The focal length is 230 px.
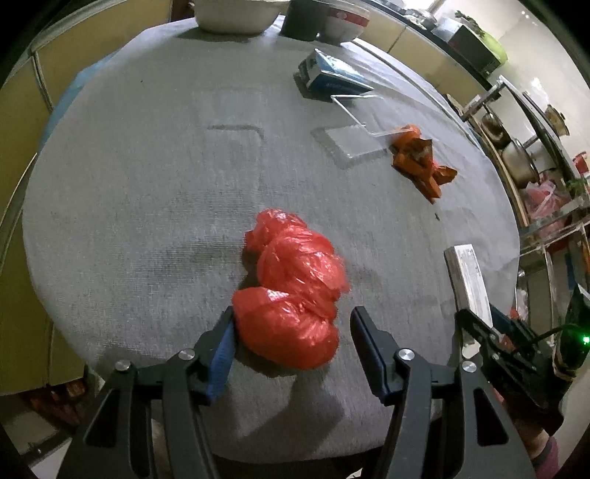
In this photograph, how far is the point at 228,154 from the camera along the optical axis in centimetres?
16.0

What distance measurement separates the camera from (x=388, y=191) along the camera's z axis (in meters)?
0.201

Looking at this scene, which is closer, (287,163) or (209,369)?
(209,369)

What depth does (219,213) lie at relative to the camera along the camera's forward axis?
144mm

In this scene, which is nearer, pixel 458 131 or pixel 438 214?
pixel 438 214

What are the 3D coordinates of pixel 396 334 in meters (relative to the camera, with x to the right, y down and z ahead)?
(0.081, 0.064, 0.157)

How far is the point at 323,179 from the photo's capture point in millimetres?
180

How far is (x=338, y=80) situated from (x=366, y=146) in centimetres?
8.9

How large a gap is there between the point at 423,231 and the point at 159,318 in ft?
0.774

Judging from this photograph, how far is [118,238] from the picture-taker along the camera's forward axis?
0.116 m

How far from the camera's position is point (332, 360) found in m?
0.137

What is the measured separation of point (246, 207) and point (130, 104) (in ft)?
0.590

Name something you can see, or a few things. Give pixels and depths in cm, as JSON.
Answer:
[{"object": "grey cloth", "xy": [129, 221], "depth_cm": 12.2}]

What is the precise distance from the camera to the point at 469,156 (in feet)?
1.087

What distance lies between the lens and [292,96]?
208 millimetres

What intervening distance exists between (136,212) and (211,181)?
0.193 feet

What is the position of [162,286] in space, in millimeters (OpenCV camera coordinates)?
(-79, 20, 119)
